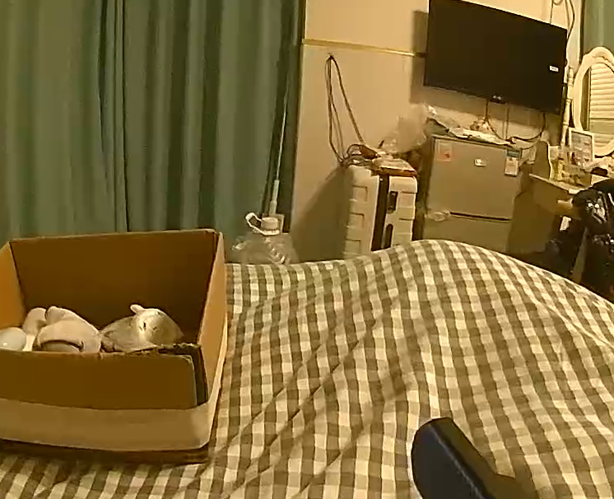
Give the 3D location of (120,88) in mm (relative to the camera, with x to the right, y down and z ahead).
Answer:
(-754, -681, 1929)

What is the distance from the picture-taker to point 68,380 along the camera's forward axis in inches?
11.91

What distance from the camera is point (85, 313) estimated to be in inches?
18.95

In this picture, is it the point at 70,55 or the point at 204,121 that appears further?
the point at 204,121

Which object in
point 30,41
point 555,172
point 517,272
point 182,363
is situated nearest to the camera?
point 182,363

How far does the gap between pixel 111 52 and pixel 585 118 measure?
7.188 feet

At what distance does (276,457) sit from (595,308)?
1.042ft

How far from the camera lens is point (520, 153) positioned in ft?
6.333

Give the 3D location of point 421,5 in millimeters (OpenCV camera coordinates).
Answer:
(563, -1087, 2064)

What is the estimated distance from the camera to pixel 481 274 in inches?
18.24

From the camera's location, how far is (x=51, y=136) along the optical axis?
1.526 meters

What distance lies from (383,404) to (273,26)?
1989mm

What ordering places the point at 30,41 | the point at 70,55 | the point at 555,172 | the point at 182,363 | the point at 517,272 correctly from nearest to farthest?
the point at 182,363 → the point at 517,272 → the point at 30,41 → the point at 70,55 → the point at 555,172

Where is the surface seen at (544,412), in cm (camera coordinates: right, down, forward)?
(16.8, 10.7, 30.7)

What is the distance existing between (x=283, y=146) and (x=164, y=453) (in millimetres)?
1893

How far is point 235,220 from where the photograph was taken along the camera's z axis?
2.199 meters

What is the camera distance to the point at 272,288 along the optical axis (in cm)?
57.4

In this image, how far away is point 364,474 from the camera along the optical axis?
296mm

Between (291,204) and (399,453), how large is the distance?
75.50 inches

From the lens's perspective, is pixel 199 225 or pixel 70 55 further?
pixel 199 225

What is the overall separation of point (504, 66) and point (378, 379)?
2.143m

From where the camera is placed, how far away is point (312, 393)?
390mm

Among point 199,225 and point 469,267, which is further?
point 199,225
